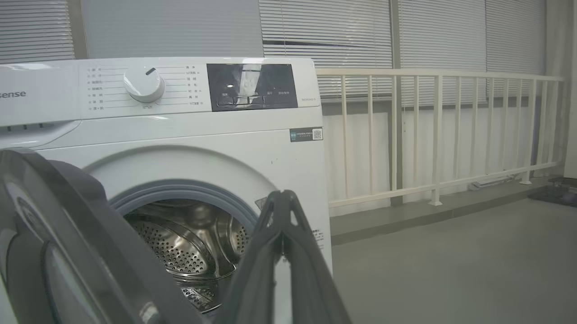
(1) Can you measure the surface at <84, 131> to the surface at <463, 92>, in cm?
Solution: Estimated: 193 centimeters.
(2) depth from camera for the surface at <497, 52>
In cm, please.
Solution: The depth is 154 centimeters.
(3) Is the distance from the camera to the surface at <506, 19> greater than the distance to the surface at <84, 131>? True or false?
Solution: True
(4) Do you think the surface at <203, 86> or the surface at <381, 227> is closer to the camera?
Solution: Pretty sure it's the surface at <203, 86>.
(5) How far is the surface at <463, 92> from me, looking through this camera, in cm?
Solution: Roughly 149 centimeters from the viewpoint.
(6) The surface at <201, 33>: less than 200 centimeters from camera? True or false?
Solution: True
